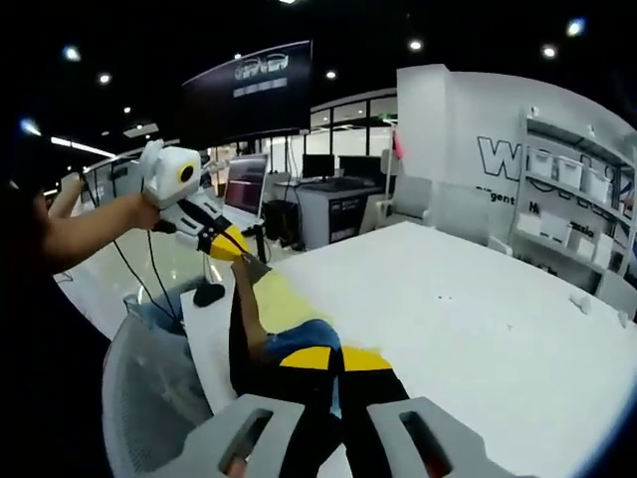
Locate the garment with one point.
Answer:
(281, 302)

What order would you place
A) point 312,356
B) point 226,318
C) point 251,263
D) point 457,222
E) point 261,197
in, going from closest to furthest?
1. point 312,356
2. point 251,263
3. point 226,318
4. point 261,197
5. point 457,222

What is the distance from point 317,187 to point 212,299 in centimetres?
221.6

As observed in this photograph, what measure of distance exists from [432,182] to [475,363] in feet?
7.417

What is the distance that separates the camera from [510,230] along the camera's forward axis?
1.807m

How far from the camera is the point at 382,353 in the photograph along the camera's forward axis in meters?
0.368

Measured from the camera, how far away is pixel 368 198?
246.4 cm

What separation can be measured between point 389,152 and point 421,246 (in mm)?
2003

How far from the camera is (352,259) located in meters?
0.742

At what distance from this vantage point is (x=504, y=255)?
2.515ft

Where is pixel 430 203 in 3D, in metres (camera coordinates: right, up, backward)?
(1.155, 0.523, -2.191)

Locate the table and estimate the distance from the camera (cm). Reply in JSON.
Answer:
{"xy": [479, 318], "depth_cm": 42.4}

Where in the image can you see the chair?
(148, 388)

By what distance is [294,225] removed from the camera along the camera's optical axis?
8.834 ft

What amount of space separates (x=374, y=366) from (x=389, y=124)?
12.727ft

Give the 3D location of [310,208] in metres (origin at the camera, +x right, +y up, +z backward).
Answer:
(-0.239, 0.486, -2.494)

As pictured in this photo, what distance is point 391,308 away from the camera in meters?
0.495

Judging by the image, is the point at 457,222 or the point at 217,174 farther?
the point at 217,174

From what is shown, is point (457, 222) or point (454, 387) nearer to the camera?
point (454, 387)

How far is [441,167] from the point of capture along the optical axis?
6.906ft
